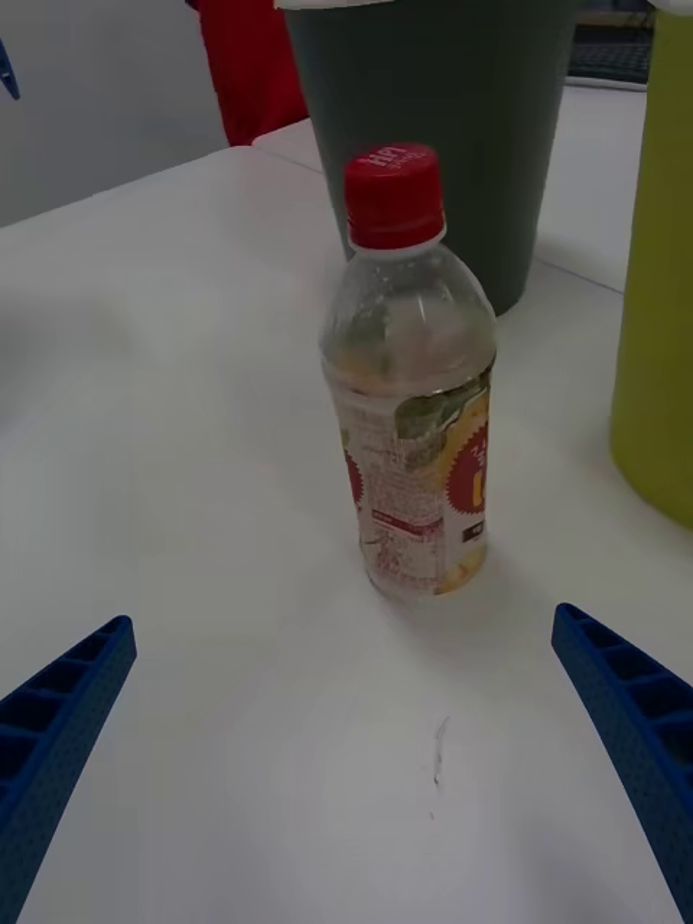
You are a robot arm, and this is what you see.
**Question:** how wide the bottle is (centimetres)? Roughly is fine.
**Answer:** 6 cm

